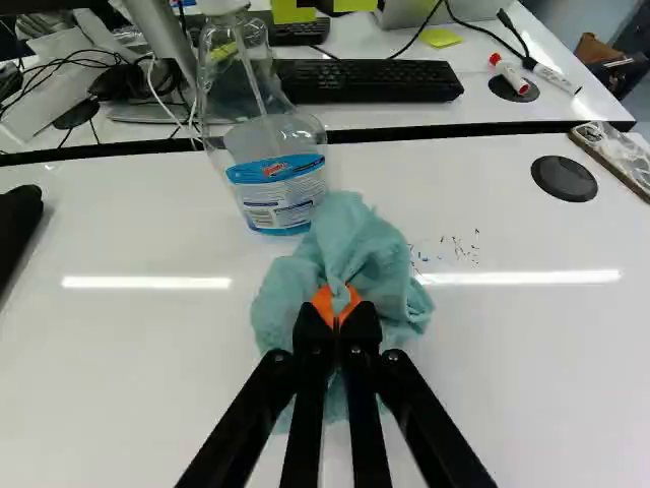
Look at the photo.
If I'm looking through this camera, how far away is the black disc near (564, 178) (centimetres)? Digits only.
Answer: 34.1
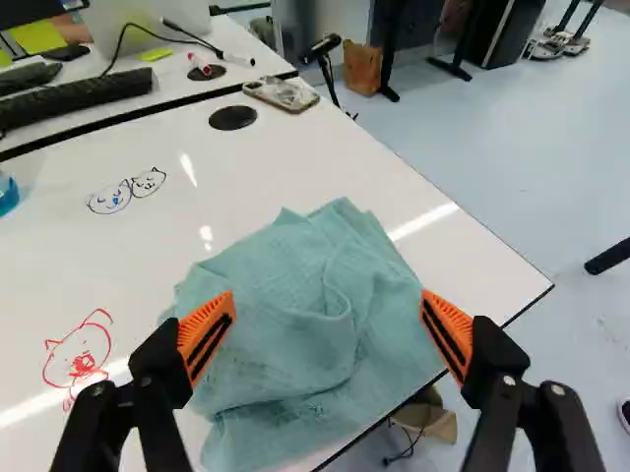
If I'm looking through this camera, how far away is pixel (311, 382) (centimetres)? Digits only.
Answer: 17.1
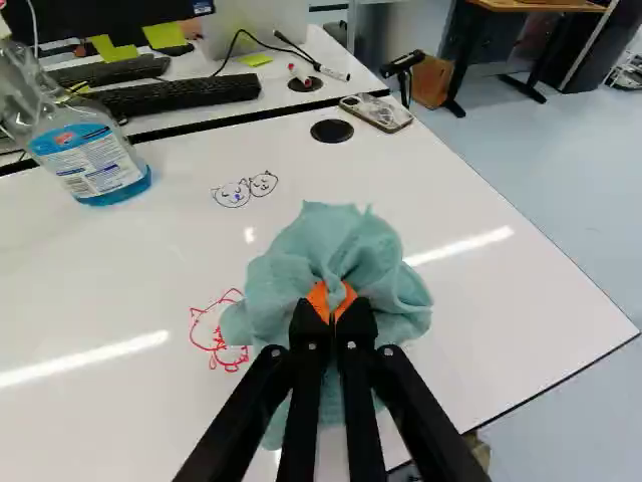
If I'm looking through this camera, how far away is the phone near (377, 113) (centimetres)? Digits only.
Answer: 50.8
